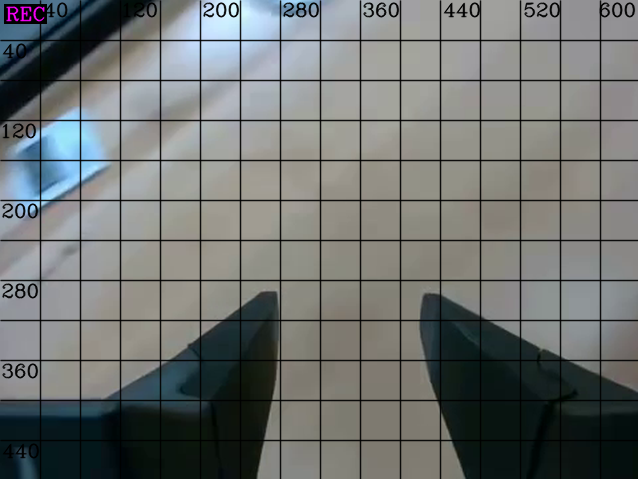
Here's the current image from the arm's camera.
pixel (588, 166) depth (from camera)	21 cm
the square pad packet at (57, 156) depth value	26 cm
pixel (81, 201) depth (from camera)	25 cm
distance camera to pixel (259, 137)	24 cm
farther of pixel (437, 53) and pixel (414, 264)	Pixel (437, 53)
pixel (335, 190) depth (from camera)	23 cm
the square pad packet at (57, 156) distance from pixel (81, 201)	4 cm
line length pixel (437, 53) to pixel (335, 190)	10 cm
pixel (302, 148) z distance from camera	24 cm
